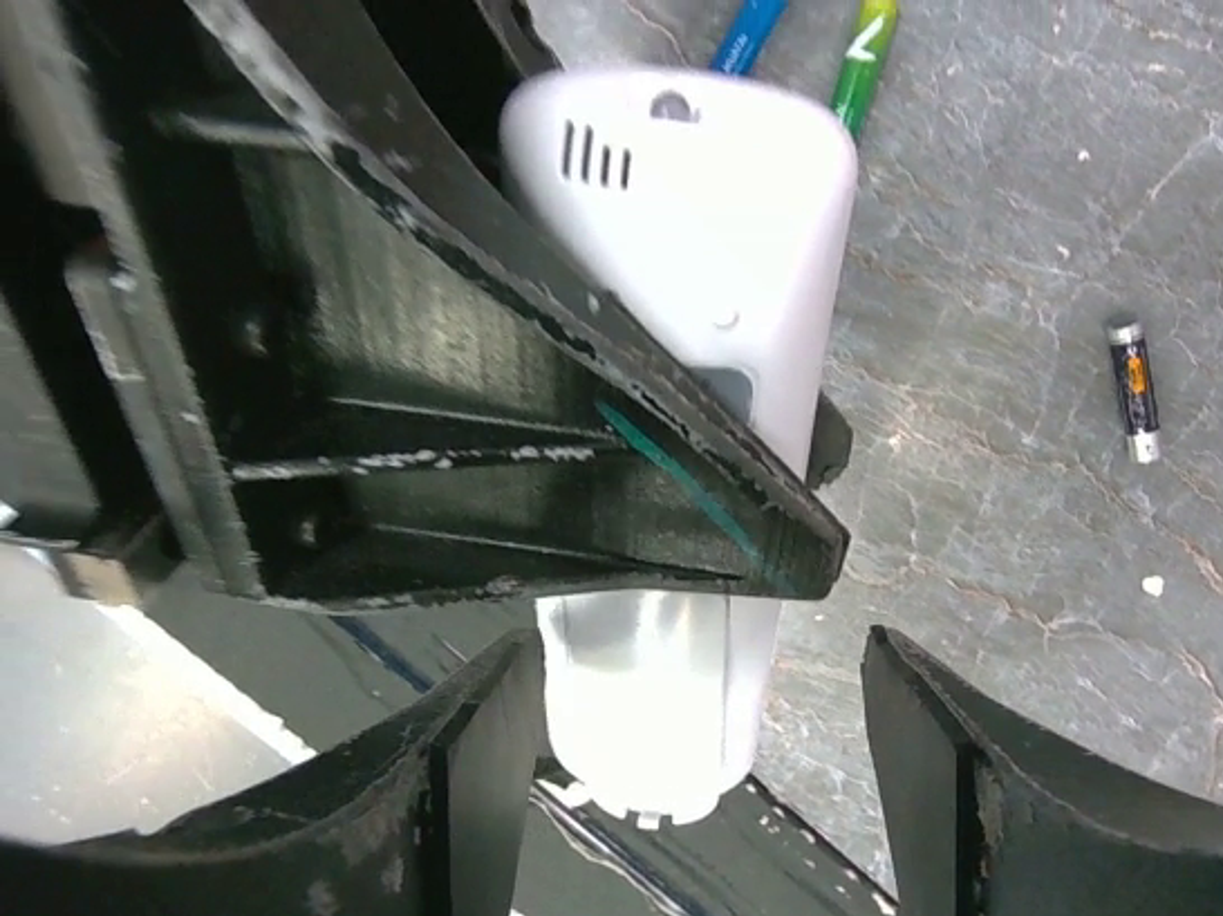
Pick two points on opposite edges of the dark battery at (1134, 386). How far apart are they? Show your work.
Real size: about 4.4 cm
Edge pixels: (1123, 318), (1147, 462)
Size in the image = sqrt((1147 - 1123)^2 + (462 - 318)^2) = 146 px
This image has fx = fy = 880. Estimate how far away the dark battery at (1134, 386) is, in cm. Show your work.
Depth = focal length * real size / size in the image = 880 * 4.4 / 146 = 26.5 cm
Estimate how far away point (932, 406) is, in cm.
27.5
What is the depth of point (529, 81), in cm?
10.7
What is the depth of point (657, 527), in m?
0.12
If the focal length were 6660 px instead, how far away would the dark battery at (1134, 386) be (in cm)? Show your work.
Depth = focal length * real size / size in the image = 6660 * 4.4 / 146 = 200.7 cm
